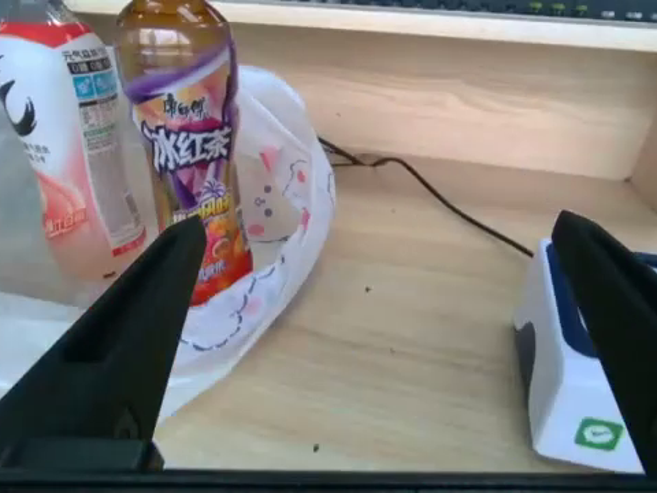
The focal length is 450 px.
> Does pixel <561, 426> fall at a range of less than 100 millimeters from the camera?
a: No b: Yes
a
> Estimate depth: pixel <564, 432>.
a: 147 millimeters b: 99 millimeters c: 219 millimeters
c
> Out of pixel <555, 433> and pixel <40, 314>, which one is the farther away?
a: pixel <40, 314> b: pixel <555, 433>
a
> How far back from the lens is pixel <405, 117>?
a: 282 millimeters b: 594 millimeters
b
